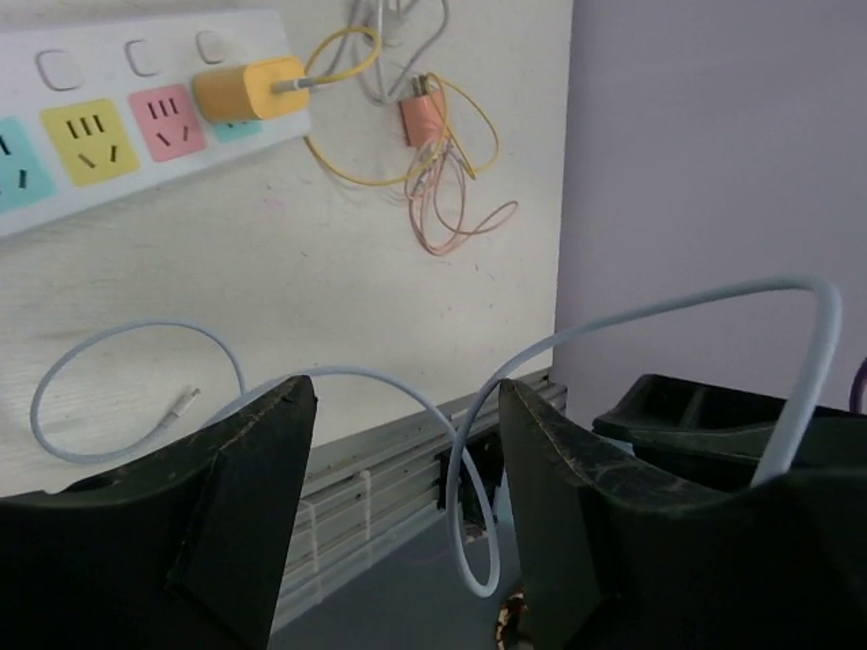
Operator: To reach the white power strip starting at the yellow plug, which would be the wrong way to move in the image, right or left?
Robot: right
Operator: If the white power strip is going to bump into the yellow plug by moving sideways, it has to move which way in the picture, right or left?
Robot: right
